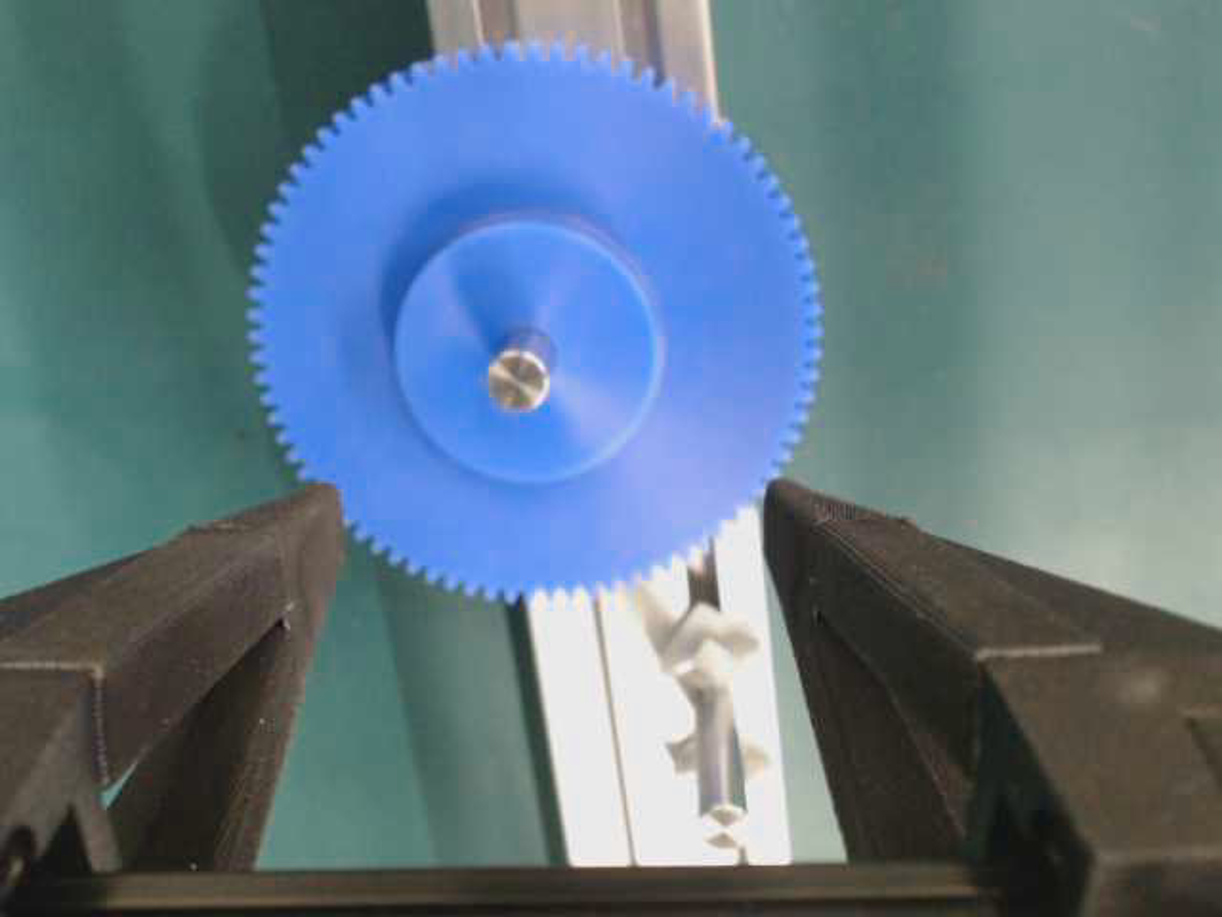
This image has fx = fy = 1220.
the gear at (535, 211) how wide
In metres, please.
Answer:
0.118 metres.
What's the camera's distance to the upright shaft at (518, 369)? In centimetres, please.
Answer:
22.8 centimetres.
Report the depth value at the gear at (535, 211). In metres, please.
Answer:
0.240 metres.
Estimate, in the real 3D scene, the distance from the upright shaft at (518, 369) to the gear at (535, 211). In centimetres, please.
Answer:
3.5 centimetres.
